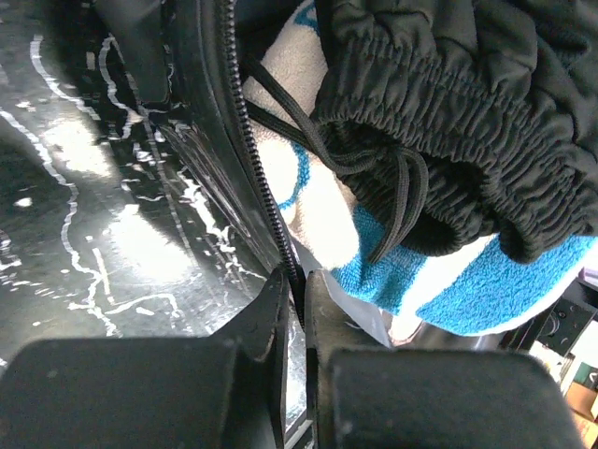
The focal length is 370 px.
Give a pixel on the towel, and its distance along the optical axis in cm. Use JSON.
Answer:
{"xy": [411, 271], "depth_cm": 21.5}

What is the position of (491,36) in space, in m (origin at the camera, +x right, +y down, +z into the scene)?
(0.081, -0.081, 0.153)

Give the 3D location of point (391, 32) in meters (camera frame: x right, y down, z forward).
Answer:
(0.037, -0.079, 0.146)

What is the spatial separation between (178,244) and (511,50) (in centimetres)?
19.9

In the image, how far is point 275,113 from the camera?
17.5cm

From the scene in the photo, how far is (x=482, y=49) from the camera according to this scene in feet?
0.50

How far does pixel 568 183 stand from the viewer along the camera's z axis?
17.2 centimetres

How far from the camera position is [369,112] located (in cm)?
15.2

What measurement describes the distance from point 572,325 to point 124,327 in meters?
0.42

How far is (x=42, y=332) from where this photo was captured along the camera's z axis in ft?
0.62

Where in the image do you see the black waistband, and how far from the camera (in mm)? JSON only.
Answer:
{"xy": [448, 104], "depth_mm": 152}

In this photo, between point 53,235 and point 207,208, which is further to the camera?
point 207,208

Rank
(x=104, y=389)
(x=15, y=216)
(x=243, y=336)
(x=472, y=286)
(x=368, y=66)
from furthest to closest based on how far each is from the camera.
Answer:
(x=472, y=286) → (x=15, y=216) → (x=368, y=66) → (x=243, y=336) → (x=104, y=389)

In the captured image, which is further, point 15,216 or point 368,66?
point 15,216

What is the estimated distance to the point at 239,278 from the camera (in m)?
0.26

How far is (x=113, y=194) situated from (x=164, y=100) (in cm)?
5.8

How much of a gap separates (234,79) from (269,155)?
0.08m

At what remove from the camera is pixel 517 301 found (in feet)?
0.74

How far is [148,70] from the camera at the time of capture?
0.583ft
